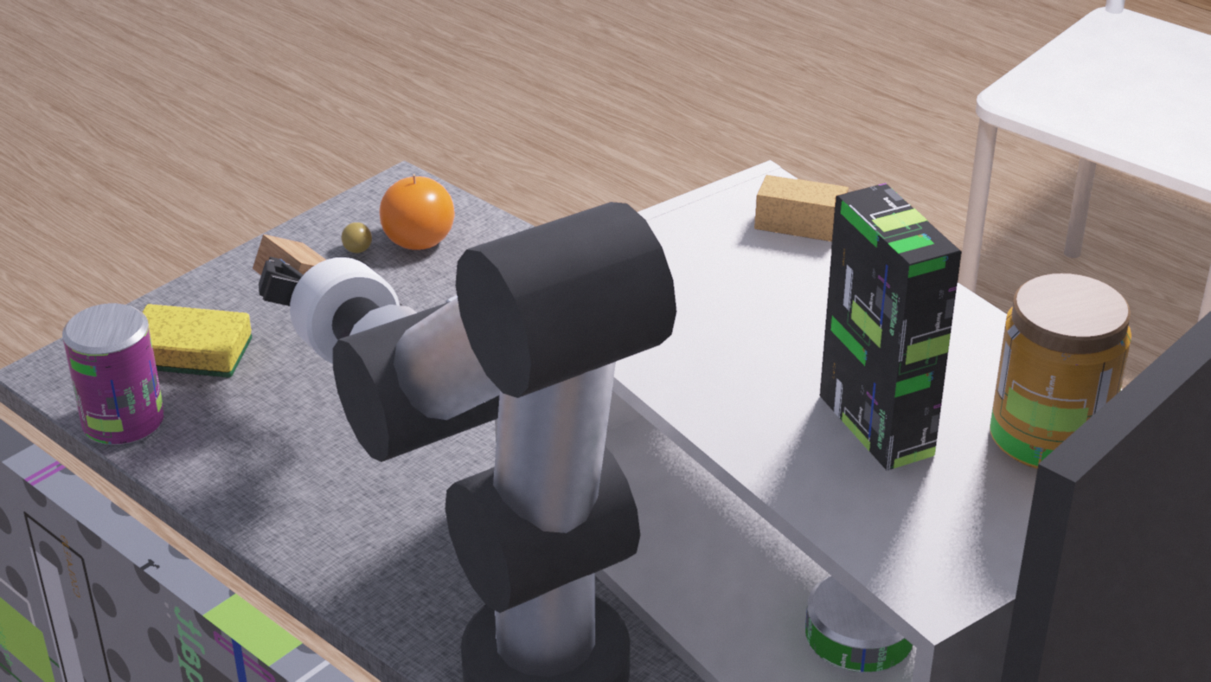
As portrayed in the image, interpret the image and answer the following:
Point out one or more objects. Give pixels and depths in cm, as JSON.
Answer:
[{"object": "can", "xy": [113, 374], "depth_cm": 164.0}, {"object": "box", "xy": [797, 207], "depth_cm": 154.1}]

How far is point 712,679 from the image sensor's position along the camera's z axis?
1445mm

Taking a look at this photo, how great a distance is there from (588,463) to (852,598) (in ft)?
0.956

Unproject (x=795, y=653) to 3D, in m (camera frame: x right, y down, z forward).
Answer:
(0.148, 0.242, 1.460)

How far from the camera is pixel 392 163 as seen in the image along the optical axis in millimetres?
3485

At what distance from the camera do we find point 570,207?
3360 mm

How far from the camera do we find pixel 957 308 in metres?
1.473

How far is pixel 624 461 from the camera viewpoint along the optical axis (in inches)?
64.86

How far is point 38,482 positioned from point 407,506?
672 mm

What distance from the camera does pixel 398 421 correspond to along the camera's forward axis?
1406 mm

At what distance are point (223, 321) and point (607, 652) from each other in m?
0.574

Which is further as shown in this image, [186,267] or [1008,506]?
[186,267]

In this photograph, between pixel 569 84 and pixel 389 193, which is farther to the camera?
pixel 569 84

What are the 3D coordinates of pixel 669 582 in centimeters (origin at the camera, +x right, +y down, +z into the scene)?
(5.2, 19.6, 152.5)

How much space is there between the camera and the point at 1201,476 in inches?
40.48

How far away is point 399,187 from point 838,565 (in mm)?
826

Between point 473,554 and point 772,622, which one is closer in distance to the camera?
point 473,554

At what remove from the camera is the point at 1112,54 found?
2843mm
